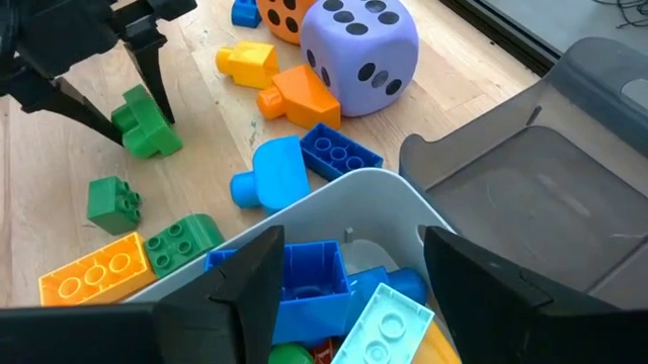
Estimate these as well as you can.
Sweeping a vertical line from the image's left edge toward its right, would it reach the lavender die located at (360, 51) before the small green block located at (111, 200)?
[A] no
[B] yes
A
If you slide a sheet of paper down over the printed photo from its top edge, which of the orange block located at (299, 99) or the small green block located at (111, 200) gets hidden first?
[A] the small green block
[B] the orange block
B
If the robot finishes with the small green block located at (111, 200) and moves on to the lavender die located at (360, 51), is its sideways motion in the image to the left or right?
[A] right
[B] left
A
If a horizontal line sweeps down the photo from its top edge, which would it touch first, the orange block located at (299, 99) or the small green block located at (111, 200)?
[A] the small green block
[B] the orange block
B
